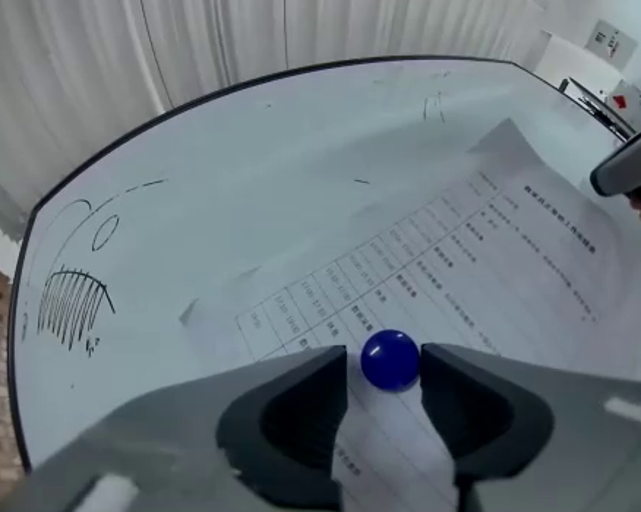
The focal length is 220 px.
From where this photo was taken, how far away is the paper near <488, 265> (centimeters)? Number only. -> 10.5
